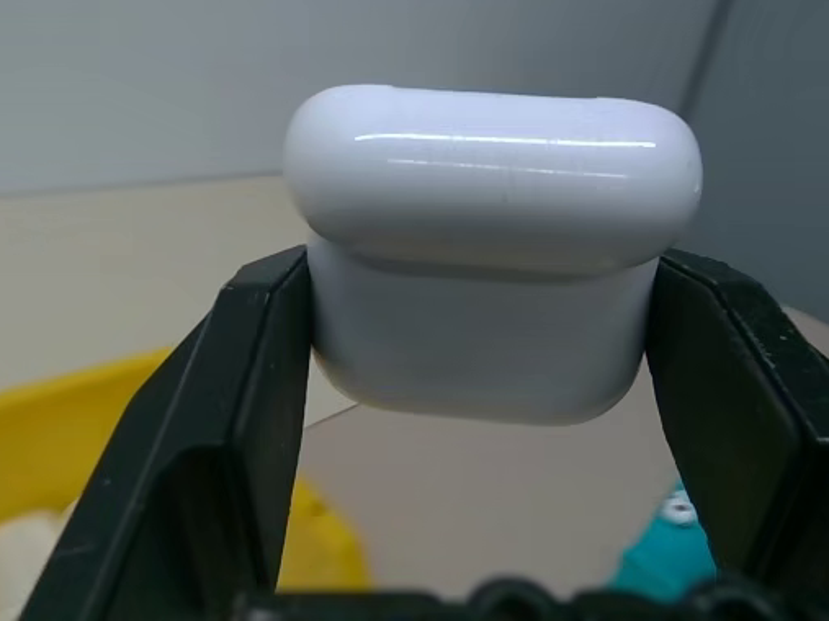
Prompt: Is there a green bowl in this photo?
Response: No, there's no green bowl in view.

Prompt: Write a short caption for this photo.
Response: Gripper holding a glossy white case

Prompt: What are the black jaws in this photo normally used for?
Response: Gripping and picking up objects

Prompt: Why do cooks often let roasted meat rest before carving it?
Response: Resting helps the meat hold on to its juices when it's cut.

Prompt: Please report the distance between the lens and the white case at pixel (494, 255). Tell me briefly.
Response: Approximately 3.1 in.

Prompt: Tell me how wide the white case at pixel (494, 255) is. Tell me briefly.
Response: Best guess: 1.9 in.

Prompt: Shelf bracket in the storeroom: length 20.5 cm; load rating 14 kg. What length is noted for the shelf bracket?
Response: 20.5 cm

